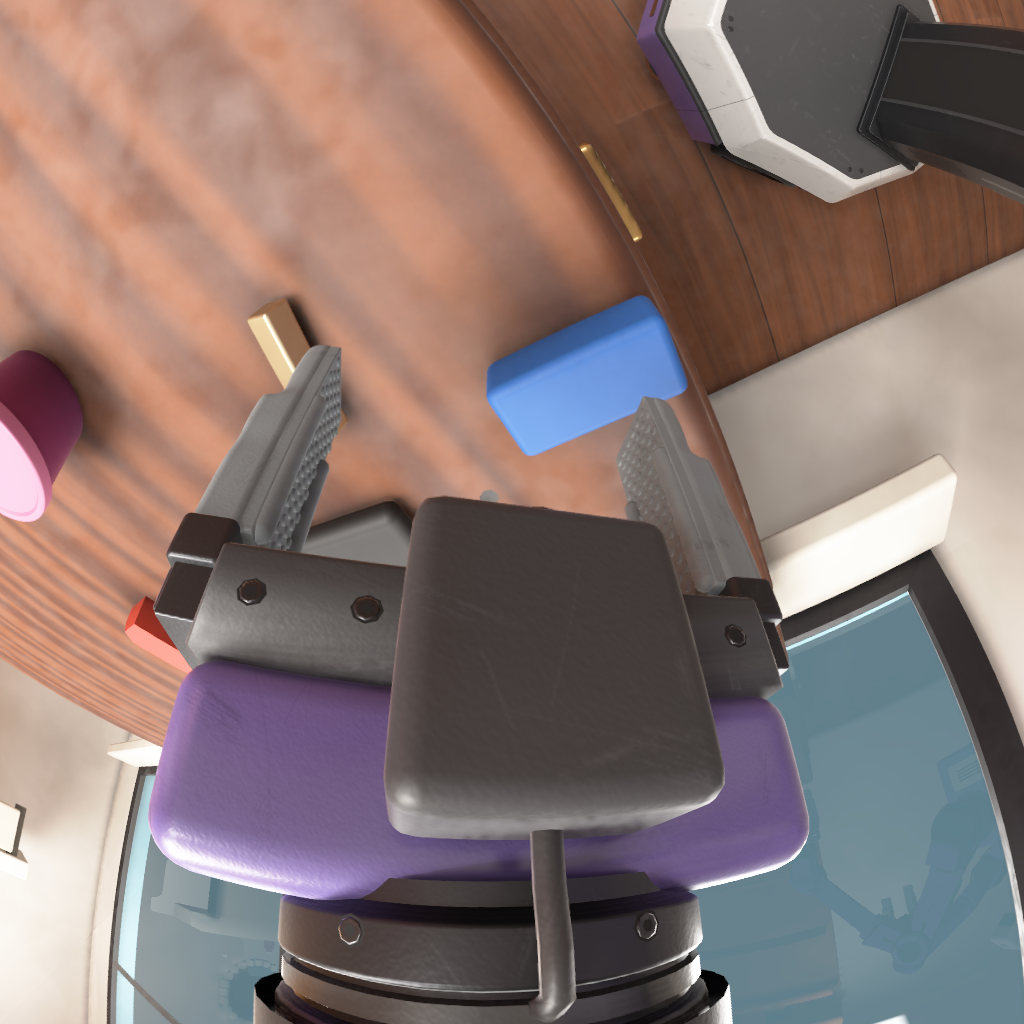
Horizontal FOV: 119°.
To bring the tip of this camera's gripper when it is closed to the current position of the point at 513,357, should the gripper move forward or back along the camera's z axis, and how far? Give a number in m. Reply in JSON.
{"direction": "forward", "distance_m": 0.052}

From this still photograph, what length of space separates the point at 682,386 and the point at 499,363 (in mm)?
79

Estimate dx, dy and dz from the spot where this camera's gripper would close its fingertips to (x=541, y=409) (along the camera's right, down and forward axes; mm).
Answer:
(19, -8, 47)

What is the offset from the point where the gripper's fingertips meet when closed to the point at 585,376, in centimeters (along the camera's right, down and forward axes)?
(3.7, -2.0, 3.6)

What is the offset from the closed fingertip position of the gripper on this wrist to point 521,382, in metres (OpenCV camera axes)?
(0.011, -0.018, 0.039)

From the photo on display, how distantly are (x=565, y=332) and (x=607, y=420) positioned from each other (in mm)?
42

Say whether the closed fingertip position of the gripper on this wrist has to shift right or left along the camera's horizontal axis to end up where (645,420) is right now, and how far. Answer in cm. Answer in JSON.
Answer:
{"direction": "right", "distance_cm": 4.9}

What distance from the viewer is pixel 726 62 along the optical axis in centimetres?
39.8

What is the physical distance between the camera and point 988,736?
365 millimetres

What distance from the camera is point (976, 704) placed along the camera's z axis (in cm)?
39.9

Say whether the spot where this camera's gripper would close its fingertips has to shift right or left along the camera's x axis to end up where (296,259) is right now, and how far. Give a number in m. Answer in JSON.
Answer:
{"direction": "left", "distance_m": 0.083}

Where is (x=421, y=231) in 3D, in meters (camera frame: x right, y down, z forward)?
(-0.036, -0.111, 0.172)

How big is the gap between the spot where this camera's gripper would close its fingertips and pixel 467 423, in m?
0.089

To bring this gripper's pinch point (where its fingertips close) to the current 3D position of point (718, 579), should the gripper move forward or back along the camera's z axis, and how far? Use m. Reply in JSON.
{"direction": "back", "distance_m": 0.053}

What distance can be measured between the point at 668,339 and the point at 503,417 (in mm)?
75

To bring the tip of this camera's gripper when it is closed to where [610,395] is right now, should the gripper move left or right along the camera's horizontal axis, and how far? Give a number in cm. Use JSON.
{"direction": "right", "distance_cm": 4.8}

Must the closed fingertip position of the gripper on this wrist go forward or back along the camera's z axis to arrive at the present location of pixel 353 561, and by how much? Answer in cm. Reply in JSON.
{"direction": "back", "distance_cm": 8.1}

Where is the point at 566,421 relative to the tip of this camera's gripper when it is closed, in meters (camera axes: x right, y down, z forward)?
(0.030, -0.004, 0.052)

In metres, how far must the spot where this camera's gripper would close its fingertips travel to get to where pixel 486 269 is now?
0.072

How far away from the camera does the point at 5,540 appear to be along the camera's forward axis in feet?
0.962
